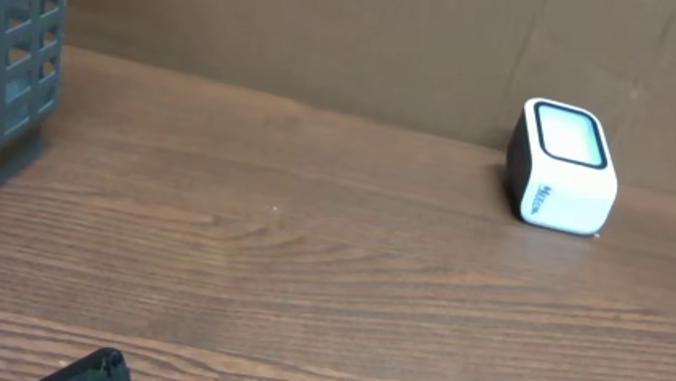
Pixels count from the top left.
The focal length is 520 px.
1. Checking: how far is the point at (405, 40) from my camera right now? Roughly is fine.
58 cm
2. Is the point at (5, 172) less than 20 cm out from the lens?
no
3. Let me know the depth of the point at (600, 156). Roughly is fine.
48 cm
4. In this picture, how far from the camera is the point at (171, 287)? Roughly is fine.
33 cm
